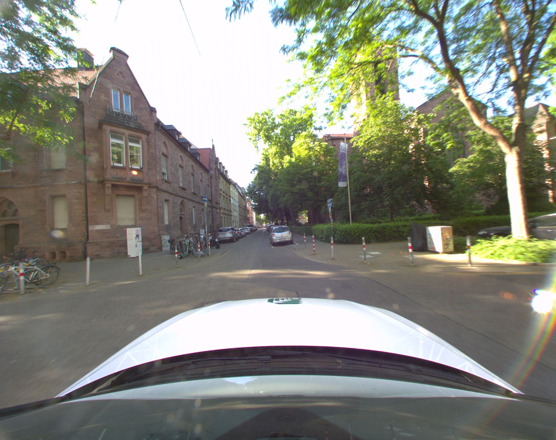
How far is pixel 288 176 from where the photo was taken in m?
23.6

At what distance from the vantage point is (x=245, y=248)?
48.5ft

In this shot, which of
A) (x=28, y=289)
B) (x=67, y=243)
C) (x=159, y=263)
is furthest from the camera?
(x=67, y=243)

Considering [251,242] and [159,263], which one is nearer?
[159,263]

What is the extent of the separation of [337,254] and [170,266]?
766 cm

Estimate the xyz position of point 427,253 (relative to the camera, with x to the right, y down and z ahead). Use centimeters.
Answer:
(604, 142, 863)

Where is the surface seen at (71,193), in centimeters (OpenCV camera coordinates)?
(-1264, -152, 1248)

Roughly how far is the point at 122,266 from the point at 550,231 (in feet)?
61.5

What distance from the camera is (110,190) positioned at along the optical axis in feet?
40.7

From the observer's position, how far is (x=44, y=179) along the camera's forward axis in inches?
492

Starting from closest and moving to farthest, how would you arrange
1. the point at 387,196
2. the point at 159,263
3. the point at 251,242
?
1. the point at 159,263
2. the point at 387,196
3. the point at 251,242

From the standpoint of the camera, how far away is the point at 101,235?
1258 centimetres

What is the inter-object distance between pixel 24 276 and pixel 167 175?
1242 centimetres

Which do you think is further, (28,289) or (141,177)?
(141,177)

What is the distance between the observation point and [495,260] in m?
6.94

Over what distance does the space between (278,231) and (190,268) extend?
8.21m

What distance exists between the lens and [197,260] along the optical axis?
10781mm

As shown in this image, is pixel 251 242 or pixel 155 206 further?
pixel 251 242

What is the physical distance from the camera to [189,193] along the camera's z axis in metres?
21.6

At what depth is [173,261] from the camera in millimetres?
10619

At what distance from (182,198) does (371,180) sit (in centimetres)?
1676

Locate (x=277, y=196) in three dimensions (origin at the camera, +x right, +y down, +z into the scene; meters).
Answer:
(-0.57, -3.12, 29.68)

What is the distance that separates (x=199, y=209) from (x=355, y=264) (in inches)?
861
